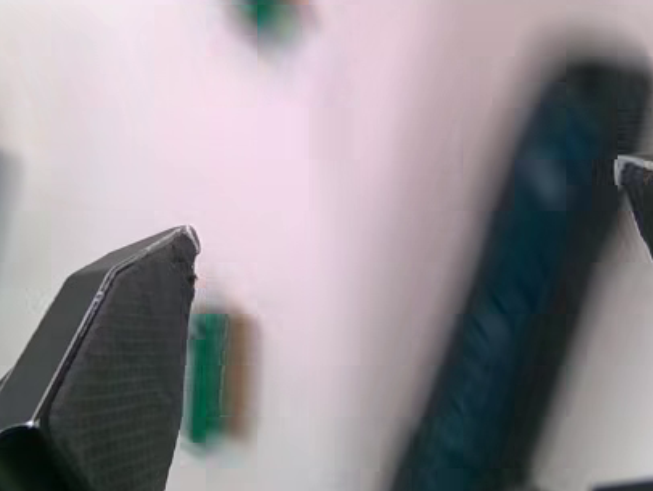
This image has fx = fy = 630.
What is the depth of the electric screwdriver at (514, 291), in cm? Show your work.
Actual span ~ 2.8 cm
Endpoints: (474, 277), (578, 315)
Apparent span = sqrt((578 - 474)**2 + (315 - 277)**2) = 111 px
Distance = focal length * actual span / apparent span = 630 * 2.8 / 111 = 15.9 cm
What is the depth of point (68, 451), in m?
0.063
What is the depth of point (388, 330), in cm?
18.7
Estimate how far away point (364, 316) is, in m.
0.190
